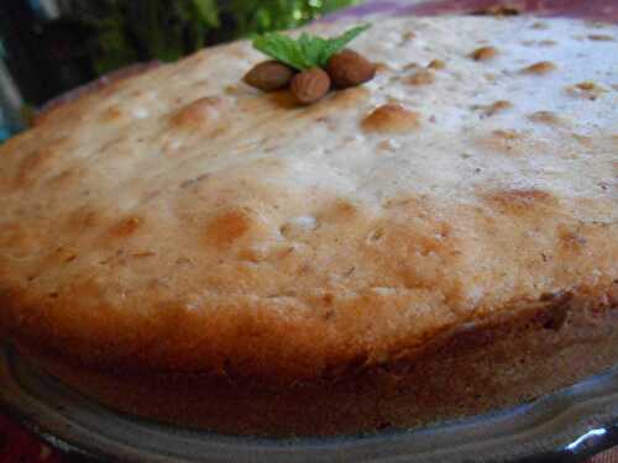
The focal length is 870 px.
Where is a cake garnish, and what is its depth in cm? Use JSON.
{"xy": [309, 64], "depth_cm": 35.6}
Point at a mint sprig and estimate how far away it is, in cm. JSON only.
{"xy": [304, 47], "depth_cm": 35.5}
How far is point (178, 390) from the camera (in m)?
0.26
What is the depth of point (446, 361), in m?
0.25
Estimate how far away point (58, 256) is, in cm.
28.8
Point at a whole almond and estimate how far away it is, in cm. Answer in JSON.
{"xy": [270, 75], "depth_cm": 36.0}
